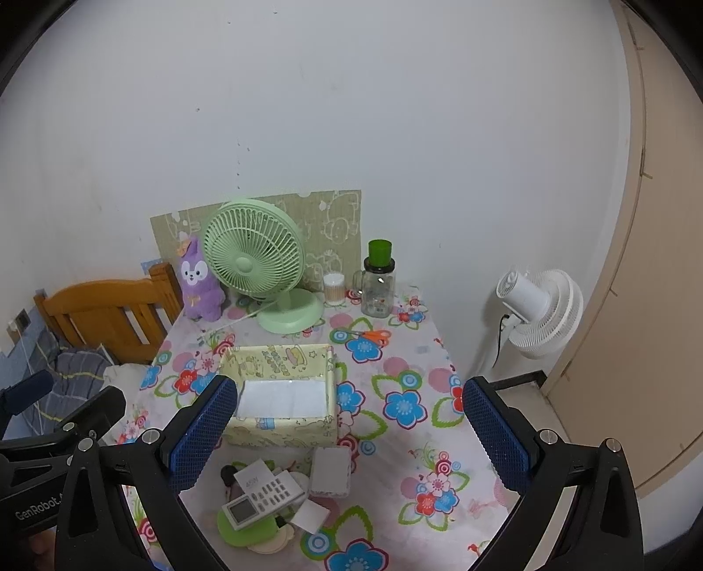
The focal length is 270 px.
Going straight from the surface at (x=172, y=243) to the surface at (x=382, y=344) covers 64 centimeters.
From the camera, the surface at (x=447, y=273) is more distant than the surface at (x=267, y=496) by 50 centimeters.
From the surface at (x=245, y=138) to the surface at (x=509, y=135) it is 69 centimeters.
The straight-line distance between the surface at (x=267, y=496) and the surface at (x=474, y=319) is 87 centimeters.
